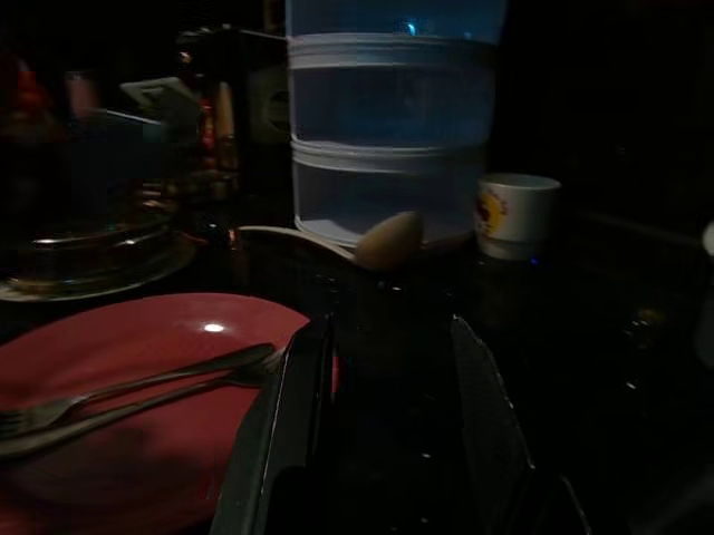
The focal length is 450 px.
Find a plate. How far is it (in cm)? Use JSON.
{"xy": [146, 391], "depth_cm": 28.1}
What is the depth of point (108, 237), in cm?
40.2
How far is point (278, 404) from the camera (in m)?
0.07
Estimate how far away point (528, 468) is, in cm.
6.5
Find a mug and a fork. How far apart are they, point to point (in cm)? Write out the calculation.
Mug: at (513, 213), depth ≈ 47.4 cm
Fork: at (38, 416), depth ≈ 25.3 cm
Difference in the image plane ≈ 36.9 cm
Depth difference = 47.4 - 25.3 = 22.1 cm
Distance = √(difference in the image plane² + depth difference²) = √(36.9² + 22.1²) = 43.0 cm
